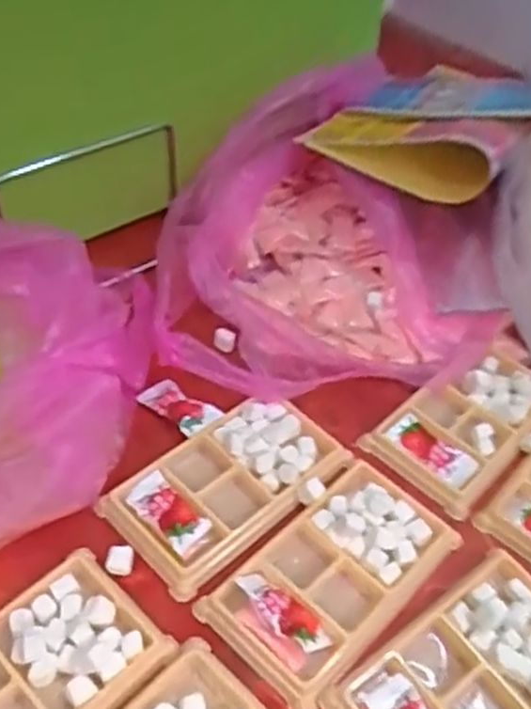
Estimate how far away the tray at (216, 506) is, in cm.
43.6
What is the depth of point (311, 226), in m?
0.52
